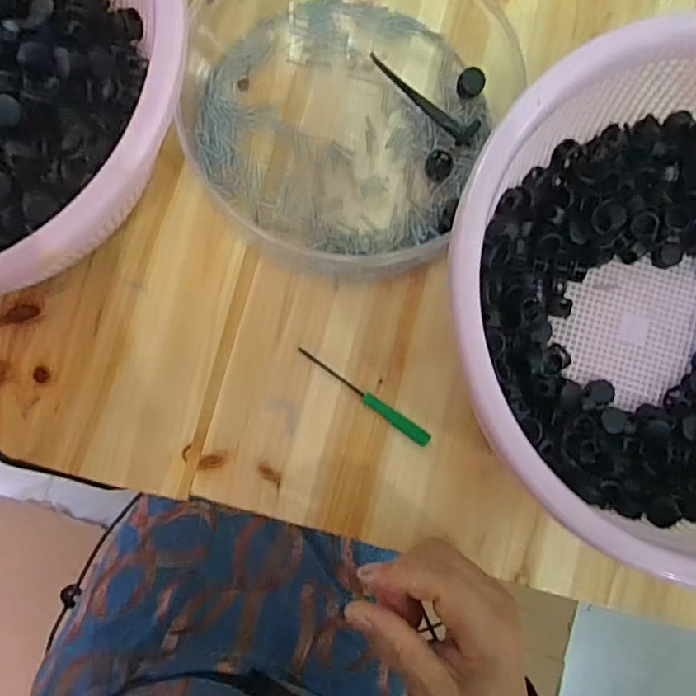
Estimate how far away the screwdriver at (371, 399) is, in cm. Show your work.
Edge pixels: (297, 348), (429, 443)
Physical size parallel to the image plane ≈ 10.1 cm
Size in the image = sqrt((429 - 297)^2 + (443 - 348)^2) = 163 px
Focal length ≈ 570 px
Depth = focal length * physical size / size in the image = 570 * 10.1 / 163 = 35.3 cm
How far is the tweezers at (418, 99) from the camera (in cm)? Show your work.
Edge pixels: (370, 57), (479, 128)
Physical size parallel to the image plane ≈ 8.5 cm
Size in the image = sqrt((479 - 370)^2 + (128 - 57)^2) = 130 px
Depth = focal length * physical size / size in the image = 570 * 8.5 / 130 = 37.3 cm
